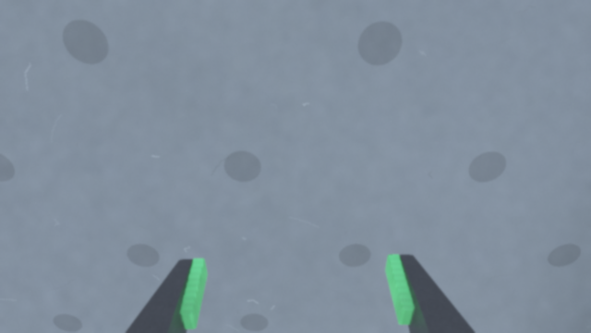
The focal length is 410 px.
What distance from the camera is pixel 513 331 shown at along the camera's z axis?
0.153 meters

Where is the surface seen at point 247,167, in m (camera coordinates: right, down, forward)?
(-0.013, 0.000, 0.112)

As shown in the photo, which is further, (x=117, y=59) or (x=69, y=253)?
(x=69, y=253)

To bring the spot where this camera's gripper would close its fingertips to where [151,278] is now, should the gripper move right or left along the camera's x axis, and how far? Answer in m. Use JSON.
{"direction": "left", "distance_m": 0.048}

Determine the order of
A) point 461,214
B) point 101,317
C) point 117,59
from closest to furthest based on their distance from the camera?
point 117,59
point 461,214
point 101,317

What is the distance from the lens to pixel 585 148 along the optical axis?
4.32 inches

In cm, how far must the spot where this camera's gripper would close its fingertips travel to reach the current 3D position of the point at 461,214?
5.9

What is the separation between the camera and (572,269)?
135 millimetres

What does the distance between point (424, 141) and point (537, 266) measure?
0.065 metres

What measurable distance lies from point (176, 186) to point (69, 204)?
0.107 feet

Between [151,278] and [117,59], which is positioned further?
[151,278]

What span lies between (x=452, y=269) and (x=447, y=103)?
2.39 inches

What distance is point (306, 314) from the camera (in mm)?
146

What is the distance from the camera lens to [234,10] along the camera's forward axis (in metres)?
0.090

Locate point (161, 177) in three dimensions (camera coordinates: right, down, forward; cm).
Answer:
(-3.7, 0.3, 11.4)

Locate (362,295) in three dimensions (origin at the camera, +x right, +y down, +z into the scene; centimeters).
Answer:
(2.3, 4.4, 14.1)

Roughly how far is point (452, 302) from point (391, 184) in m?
0.058

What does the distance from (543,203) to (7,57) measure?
0.480ft

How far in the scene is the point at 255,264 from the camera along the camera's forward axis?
0.132 metres

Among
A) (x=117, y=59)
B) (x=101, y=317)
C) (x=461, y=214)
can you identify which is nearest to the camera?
(x=117, y=59)

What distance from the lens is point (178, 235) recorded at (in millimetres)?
126

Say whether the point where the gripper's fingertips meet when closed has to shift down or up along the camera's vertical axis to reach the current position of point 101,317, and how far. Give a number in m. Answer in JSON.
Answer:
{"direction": "down", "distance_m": 0.033}

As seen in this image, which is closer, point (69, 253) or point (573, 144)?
point (573, 144)

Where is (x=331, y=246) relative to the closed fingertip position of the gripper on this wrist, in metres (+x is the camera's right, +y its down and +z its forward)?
(0.011, 0.004, 0.038)

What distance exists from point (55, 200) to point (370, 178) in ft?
0.296

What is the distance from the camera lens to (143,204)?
119 millimetres

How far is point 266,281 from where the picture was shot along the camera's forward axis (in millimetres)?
137
